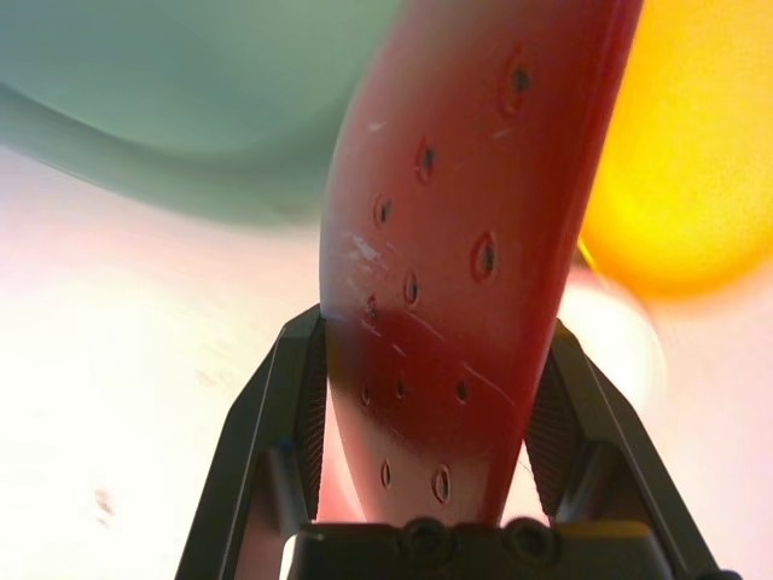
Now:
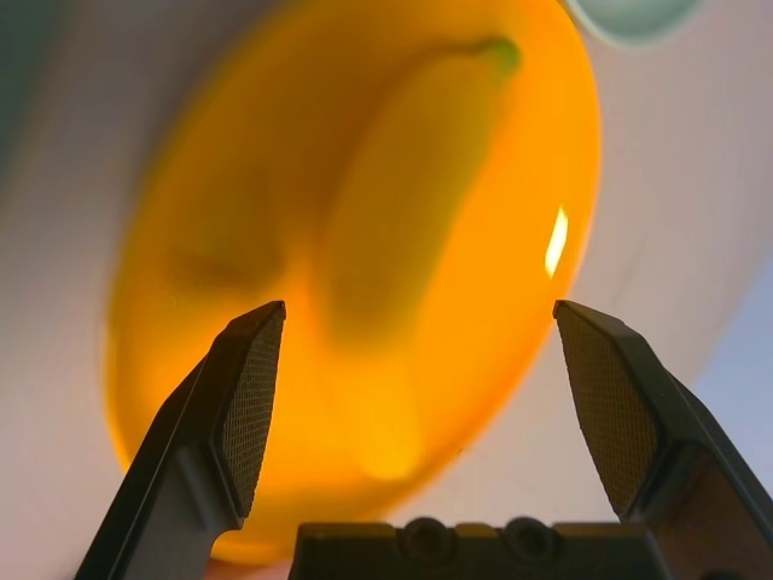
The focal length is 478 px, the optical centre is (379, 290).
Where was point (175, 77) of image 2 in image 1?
out of view
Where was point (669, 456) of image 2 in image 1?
on the gripper
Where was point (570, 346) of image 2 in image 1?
on the gripper
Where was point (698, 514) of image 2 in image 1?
on the gripper
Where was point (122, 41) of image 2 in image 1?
out of view
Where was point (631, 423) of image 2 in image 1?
on the gripper
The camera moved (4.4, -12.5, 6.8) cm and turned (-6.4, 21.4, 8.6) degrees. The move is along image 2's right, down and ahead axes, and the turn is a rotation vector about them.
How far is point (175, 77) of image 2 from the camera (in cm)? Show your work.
In image 1: out of view, so can't triangulate
Depth ≈ 10.3 cm
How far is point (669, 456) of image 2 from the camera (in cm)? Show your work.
In image 1: it moves with the camera, so can't triangulate
Depth ≈ 7.8 cm
